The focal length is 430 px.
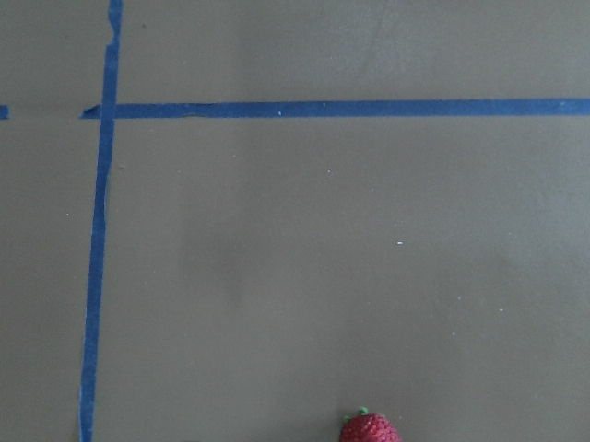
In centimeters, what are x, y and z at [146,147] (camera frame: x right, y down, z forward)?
(-9.6, -4.6, 27.3)

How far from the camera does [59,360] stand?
0.268m

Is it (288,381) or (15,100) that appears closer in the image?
(288,381)

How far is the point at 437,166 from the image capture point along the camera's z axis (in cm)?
25.2

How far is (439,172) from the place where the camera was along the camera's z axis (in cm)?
25.1

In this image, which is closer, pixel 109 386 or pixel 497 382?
pixel 497 382

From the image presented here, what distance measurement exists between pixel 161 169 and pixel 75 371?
13.8cm

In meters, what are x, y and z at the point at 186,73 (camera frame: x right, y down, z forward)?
(-0.070, -0.094, 0.273)

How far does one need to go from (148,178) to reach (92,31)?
0.108 metres

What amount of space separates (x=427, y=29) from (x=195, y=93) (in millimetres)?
148

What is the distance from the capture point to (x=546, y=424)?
235mm

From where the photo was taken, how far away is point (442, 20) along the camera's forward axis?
25.8cm

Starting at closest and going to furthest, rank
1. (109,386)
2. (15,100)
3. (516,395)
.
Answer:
(516,395)
(109,386)
(15,100)

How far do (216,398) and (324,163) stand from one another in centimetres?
15.6

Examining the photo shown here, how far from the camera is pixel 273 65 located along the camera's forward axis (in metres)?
0.268

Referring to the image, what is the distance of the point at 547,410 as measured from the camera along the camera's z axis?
235 millimetres

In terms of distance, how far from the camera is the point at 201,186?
0.267 m

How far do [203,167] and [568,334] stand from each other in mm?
234

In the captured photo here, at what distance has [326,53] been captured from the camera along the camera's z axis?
0.867 feet

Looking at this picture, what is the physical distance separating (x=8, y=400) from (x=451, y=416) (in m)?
0.272

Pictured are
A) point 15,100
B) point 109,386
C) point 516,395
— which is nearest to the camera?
point 516,395

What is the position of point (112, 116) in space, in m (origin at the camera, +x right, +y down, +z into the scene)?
(-0.120, -0.067, 0.277)

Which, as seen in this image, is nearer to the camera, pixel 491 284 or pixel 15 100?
pixel 491 284
